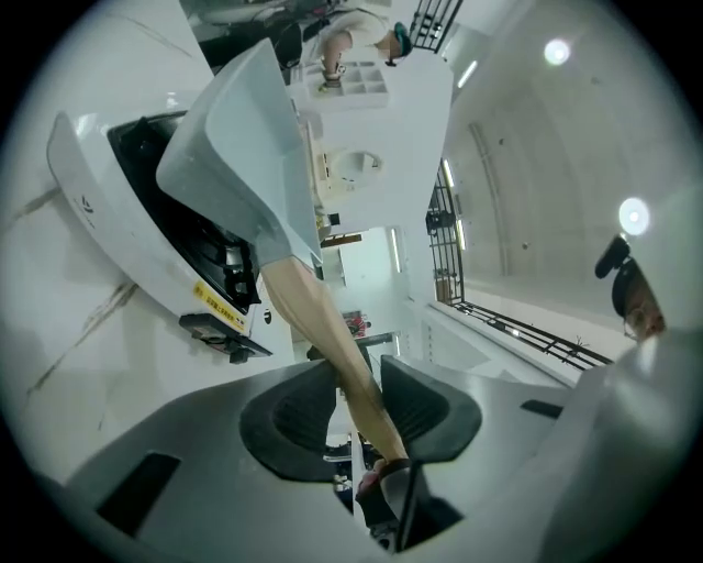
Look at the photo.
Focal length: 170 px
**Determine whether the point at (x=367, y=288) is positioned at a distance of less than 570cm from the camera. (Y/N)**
Y.

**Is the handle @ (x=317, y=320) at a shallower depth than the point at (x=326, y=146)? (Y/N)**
Y.

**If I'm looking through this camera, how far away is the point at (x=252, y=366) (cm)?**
I'd estimate 26.5cm.

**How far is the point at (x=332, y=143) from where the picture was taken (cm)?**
182.4cm or so.

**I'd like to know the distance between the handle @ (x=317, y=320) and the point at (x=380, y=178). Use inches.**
~91.8in

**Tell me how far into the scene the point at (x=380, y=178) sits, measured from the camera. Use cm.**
The camera is 196.1cm from the point at (x=380, y=178).

